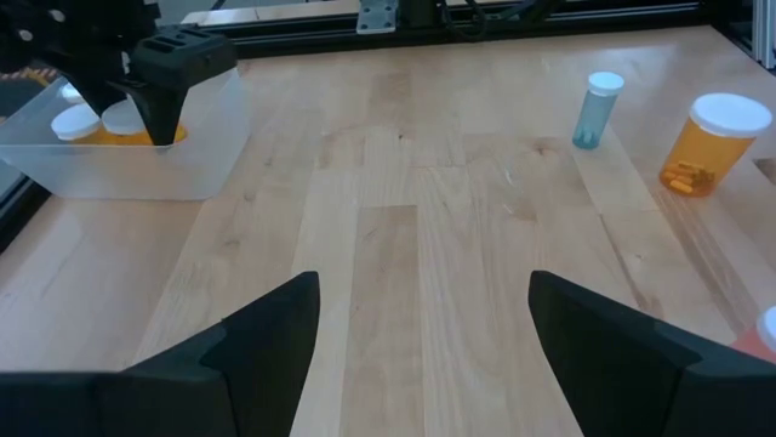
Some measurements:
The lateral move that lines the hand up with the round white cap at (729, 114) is 22 centimetres to the right.
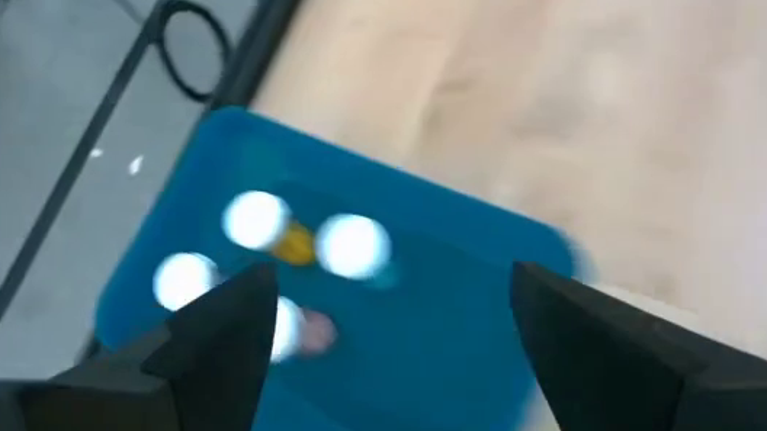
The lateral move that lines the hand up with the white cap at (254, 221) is 5 centimetres to the left.
